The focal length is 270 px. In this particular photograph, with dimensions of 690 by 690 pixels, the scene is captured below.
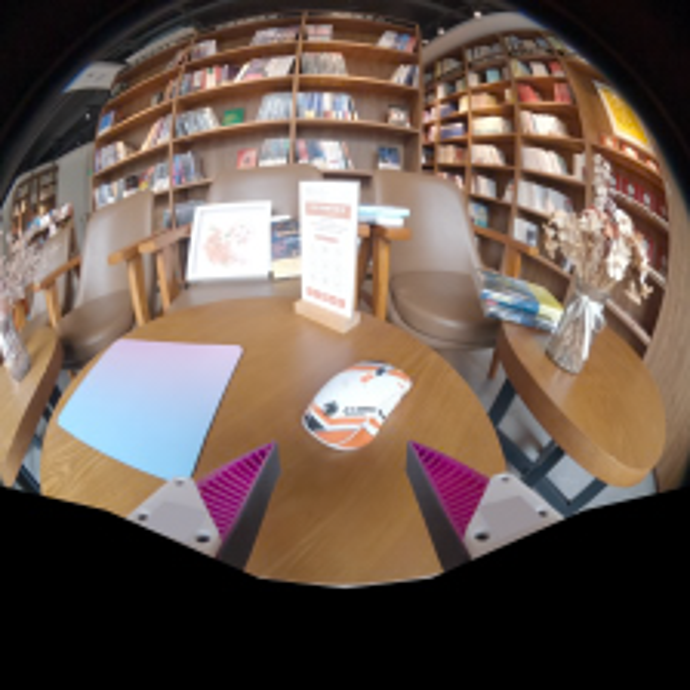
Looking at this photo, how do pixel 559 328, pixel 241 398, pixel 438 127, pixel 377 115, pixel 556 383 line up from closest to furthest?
pixel 241 398 < pixel 556 383 < pixel 559 328 < pixel 377 115 < pixel 438 127

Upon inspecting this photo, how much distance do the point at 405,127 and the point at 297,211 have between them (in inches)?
49.30

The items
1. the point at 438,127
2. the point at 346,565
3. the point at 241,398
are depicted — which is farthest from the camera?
the point at 438,127

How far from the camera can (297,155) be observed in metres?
1.398

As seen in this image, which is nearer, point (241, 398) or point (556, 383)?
point (241, 398)

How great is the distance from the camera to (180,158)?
47.31 inches

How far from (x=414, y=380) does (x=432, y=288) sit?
23.13 inches

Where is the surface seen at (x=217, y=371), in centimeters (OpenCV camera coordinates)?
(-15.7, 3.4, 30.5)

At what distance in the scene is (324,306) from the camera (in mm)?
412

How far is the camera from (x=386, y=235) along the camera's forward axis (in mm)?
616

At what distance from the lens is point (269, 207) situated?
813mm

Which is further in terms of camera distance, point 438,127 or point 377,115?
point 438,127

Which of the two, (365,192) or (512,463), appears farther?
(365,192)

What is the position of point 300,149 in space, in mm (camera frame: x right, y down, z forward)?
(-286, -1239, 1371)

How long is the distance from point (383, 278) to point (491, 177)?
2.570m

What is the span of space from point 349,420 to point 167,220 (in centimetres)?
209.3

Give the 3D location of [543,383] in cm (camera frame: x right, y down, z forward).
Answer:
(29.4, 5.9, 31.6)

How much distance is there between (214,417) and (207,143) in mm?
2117

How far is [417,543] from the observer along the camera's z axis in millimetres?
158

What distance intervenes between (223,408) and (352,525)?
0.177 m

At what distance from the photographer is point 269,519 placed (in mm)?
171

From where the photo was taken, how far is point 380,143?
5.267 feet

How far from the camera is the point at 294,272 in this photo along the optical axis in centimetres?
83.0
